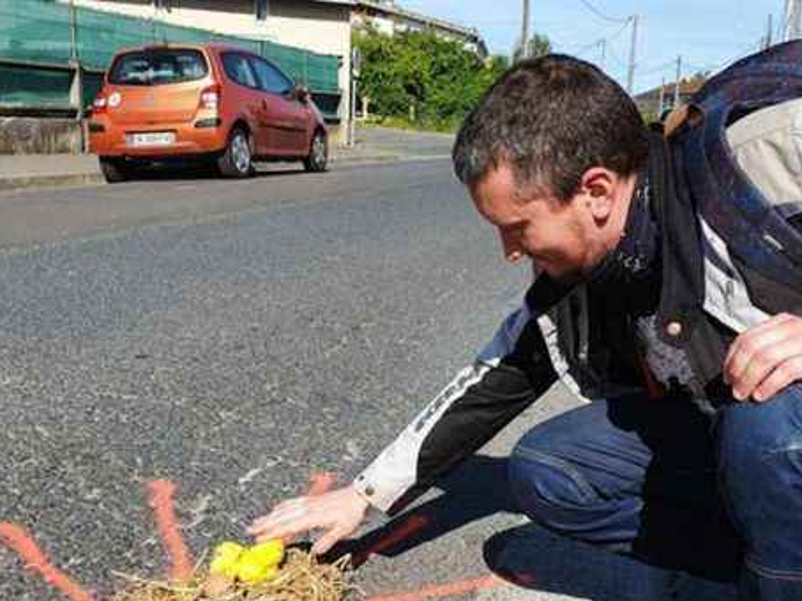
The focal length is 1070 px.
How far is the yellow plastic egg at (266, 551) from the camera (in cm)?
235.7
